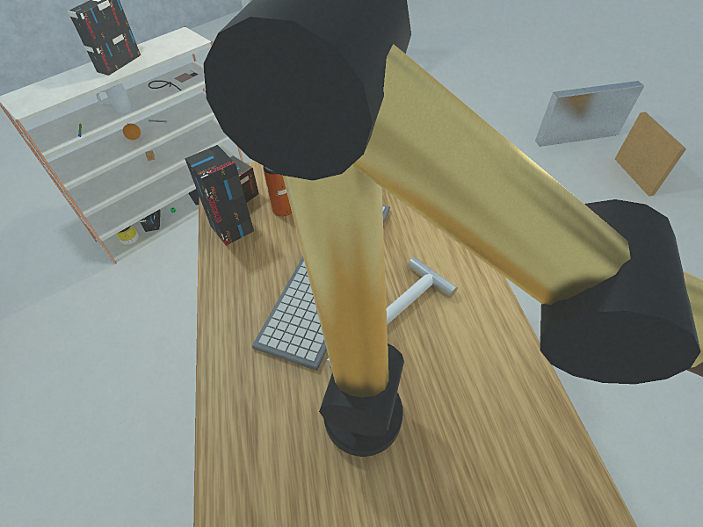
> How much is the distance from the box seen at (221, 193) to point (106, 159)?
approximately 1.16 meters
> Out of point (252, 190) and point (278, 322), which one is the farther away?
point (252, 190)
> From where this photo was taken, how far away is the box seen at (221, 193)?
approximately 0.88 meters
> Guess how far point (214, 129) is from the lens.
approximately 2.12 meters
> How far is point (391, 441) from where the picture was taken?
approximately 0.69 meters
